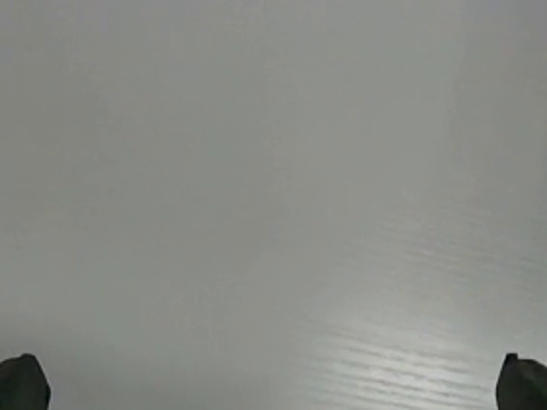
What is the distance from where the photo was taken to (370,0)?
364 millimetres

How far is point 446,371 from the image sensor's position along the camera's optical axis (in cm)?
32.8

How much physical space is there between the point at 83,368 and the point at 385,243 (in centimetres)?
14.1

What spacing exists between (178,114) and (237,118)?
0.085ft

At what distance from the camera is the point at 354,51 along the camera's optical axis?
0.358m

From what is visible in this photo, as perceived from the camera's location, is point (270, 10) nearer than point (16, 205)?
No

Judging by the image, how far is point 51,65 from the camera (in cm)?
34.7

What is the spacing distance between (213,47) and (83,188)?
0.086 meters

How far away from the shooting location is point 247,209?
13.30 inches

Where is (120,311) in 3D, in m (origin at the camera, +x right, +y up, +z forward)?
(-0.065, -0.045, 0.324)

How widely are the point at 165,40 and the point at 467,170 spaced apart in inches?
5.85

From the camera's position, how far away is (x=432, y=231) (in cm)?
34.2

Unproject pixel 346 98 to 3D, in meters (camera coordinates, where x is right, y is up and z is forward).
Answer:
(0.034, 0.048, 0.353)

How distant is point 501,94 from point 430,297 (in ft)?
0.335

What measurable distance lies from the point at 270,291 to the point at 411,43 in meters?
0.133

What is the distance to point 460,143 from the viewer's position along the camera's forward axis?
0.353 meters

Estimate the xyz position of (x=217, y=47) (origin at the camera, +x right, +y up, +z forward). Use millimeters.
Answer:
(-25, 70, 353)

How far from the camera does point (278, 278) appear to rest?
13.06 inches

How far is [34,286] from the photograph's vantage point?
325mm
